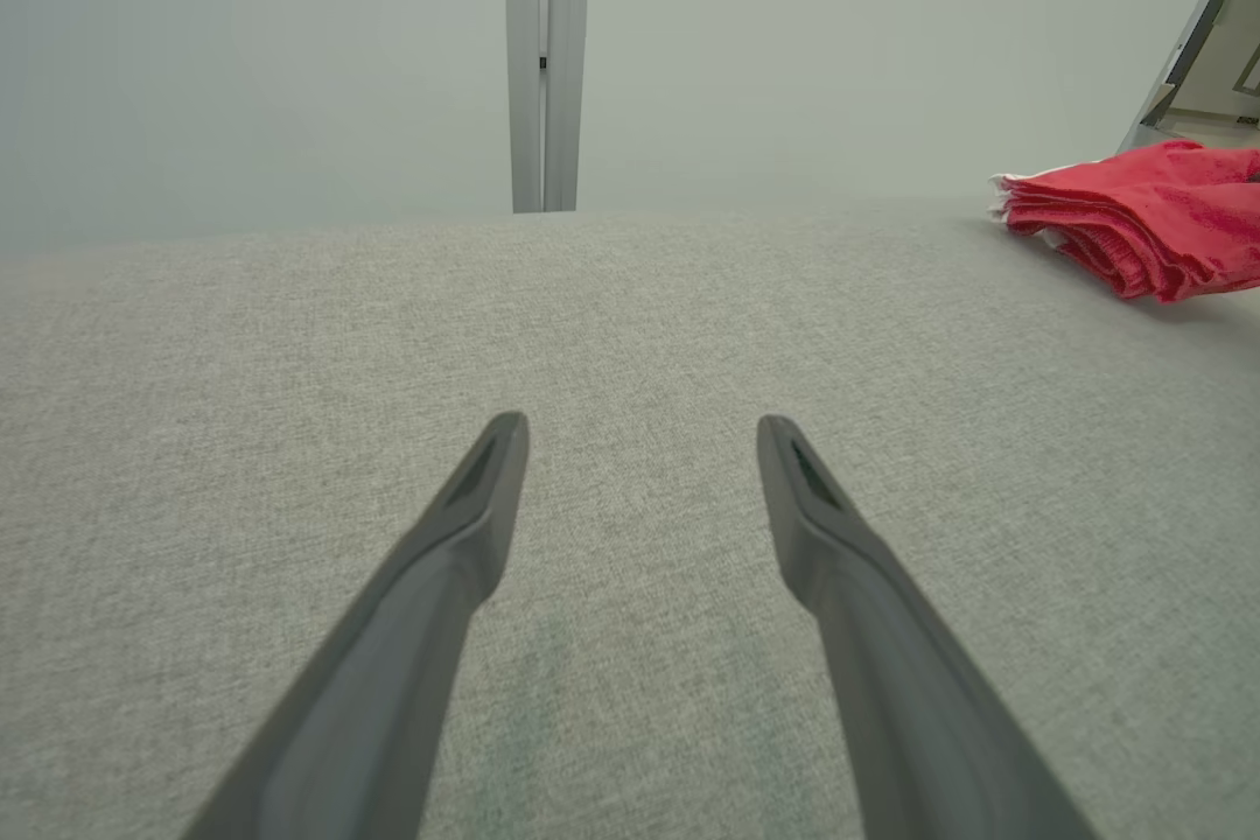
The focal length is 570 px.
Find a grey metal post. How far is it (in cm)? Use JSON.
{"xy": [544, 106], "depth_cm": 59.5}
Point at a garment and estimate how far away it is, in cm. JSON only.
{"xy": [1173, 216], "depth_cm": 30.6}
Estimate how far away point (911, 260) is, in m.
0.336
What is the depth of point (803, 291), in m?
0.284
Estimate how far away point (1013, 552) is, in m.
0.172
